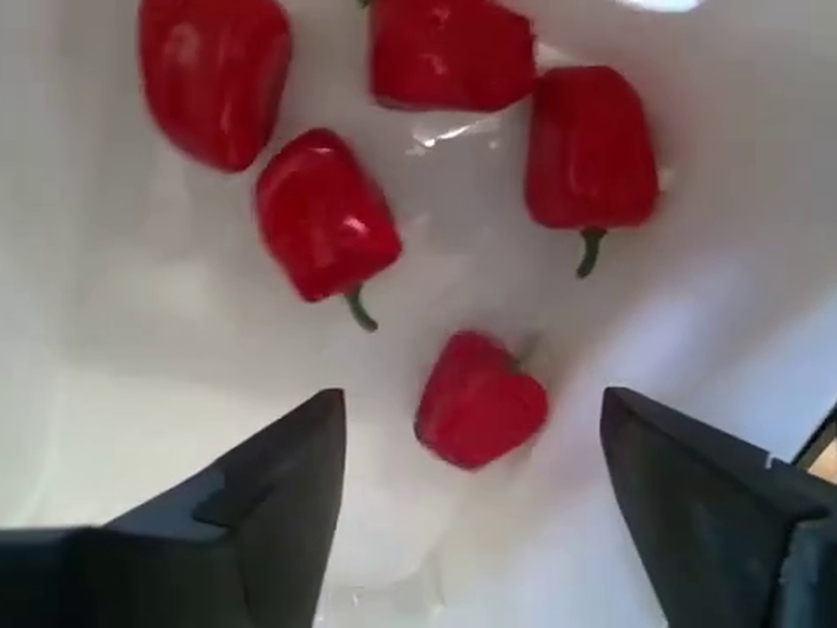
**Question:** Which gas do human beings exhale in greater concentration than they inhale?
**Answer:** Carbon dioxide

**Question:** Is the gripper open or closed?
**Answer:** Open

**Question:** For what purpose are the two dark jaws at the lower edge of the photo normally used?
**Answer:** Gripping and picking up objects

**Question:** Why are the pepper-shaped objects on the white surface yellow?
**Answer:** The pepper-shaped objects are red, not yellow.

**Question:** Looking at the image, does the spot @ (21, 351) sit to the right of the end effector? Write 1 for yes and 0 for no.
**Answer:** 0

